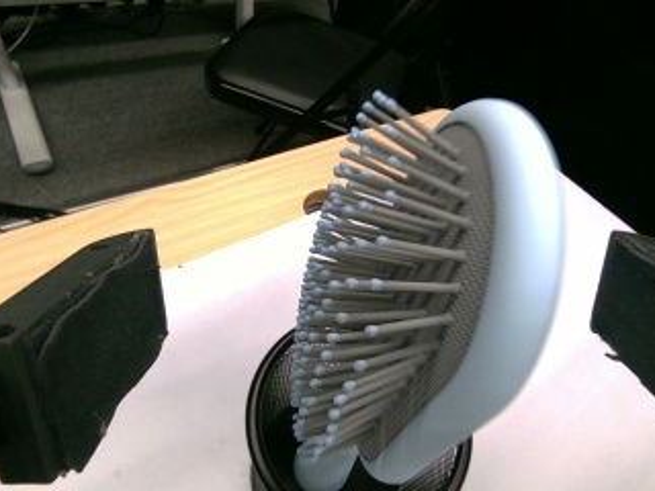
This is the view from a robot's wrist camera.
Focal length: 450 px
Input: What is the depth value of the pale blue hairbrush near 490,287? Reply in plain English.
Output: Relative to the camera, the pale blue hairbrush near 490,287 sits at a depth of 69 mm.
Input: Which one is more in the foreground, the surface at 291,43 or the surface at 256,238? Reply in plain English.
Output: Between the surface at 256,238 and the surface at 291,43, the nearer to the camera turns out to be the surface at 256,238.
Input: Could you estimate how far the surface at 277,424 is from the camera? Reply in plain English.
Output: In camera coordinates, the surface at 277,424 has a depth of 177 mm.
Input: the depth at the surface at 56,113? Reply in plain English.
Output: Seen from the camera, the surface at 56,113 lies at a depth of 1372 mm.
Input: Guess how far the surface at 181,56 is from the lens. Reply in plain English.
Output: The picture puts the surface at 181,56 at a depth of 1687 mm.
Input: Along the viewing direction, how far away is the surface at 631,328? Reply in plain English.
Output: The picture puts the surface at 631,328 at a depth of 79 mm.
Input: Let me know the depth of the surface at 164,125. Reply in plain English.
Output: The estimated depth of the surface at 164,125 from the camera is 1418 mm.
